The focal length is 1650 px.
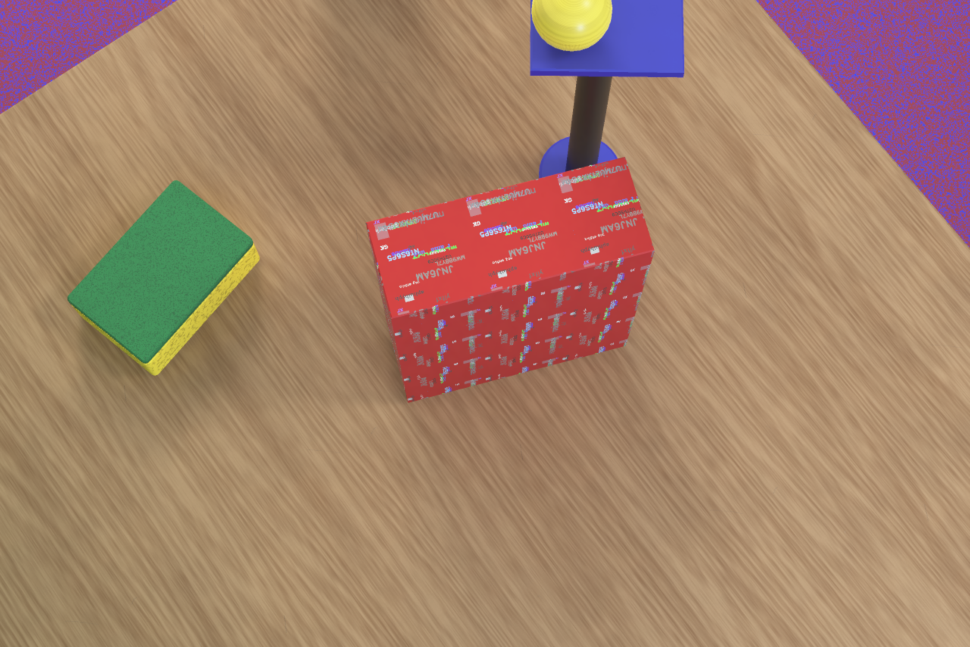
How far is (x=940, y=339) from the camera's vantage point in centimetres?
113.5

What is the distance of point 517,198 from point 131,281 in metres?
0.307

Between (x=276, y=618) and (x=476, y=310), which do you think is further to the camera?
(x=276, y=618)

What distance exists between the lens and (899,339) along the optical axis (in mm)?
1135

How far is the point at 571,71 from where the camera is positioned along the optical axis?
891 mm

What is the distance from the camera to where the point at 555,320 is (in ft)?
3.347

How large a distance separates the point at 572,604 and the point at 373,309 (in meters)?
0.243

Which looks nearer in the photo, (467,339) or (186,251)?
(467,339)

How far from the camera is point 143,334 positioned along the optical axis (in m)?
1.096

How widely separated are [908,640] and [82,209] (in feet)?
2.088

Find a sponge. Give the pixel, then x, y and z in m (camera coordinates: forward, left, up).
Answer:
(164, 277), at (1.107, 0.215, 0.031)

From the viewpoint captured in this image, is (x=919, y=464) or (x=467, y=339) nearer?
(x=467, y=339)

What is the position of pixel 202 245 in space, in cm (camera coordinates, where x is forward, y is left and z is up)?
(111.3, 19.1, 5.3)

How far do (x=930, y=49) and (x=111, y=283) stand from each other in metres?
1.285

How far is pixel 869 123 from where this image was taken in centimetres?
202.8

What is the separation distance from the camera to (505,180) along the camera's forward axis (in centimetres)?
116.7

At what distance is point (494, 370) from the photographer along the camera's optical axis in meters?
1.099

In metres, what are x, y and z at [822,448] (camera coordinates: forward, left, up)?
(1.114, -0.228, -0.085)
